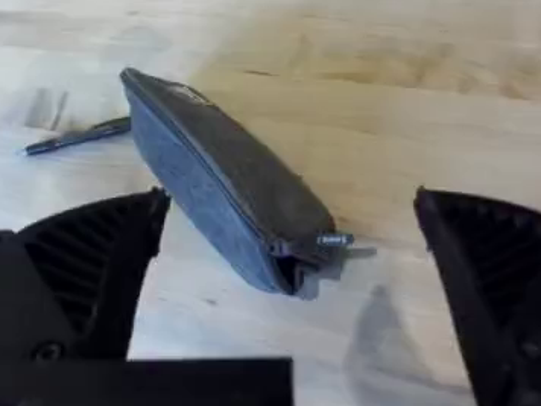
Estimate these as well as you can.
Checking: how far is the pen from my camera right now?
56.4 cm
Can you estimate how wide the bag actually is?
8.7 cm
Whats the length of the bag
23.1 cm
